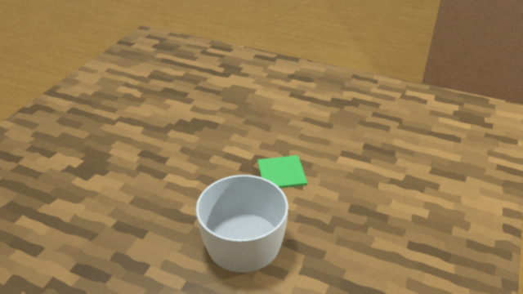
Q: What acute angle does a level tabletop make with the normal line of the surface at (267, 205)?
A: 8°
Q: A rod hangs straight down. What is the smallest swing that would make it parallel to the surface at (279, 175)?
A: 90°
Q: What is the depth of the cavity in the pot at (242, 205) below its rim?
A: 58 mm
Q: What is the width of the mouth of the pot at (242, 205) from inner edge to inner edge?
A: 97 mm
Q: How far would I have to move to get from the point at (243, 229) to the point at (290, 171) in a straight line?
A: 121 mm
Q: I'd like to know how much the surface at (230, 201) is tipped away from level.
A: 82°
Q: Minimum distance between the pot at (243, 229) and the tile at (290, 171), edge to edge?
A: 47 mm
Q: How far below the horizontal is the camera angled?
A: 39°
